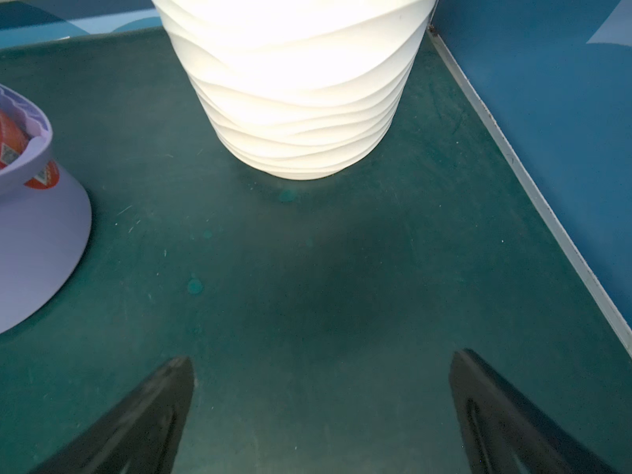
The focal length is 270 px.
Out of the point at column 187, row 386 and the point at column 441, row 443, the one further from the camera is the point at column 441, row 443.
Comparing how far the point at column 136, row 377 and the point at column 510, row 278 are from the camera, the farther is the point at column 510, row 278.
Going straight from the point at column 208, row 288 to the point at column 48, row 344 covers 131 millimeters.
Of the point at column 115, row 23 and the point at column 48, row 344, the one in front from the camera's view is the point at column 48, row 344.
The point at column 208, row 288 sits 236 millimeters from the camera.
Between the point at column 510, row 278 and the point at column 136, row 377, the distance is 326 millimeters.
